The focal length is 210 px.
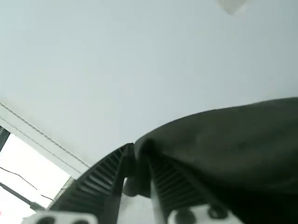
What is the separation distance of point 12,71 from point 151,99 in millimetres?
376

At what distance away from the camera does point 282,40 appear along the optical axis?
486 millimetres

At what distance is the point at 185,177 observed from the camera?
100 millimetres

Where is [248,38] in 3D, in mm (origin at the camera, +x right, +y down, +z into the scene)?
(232, -172, 490)

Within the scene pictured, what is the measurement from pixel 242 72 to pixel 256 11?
0.14 meters

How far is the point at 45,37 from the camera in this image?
52.1cm

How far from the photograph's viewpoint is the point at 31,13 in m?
0.50

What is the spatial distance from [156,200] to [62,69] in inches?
20.87

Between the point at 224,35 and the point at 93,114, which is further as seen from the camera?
the point at 93,114

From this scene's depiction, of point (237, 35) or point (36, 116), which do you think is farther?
point (36, 116)

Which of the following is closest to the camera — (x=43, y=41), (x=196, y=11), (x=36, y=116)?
(x=196, y=11)

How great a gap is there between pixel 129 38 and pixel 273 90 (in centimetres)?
36.9

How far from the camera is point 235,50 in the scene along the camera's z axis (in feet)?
1.64

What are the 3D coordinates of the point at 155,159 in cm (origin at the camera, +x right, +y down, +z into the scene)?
(0.4, 2.7, 12.0)

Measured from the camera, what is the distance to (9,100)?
0.58 metres

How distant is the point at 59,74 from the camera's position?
0.55 meters

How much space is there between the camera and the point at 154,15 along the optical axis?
0.49 m
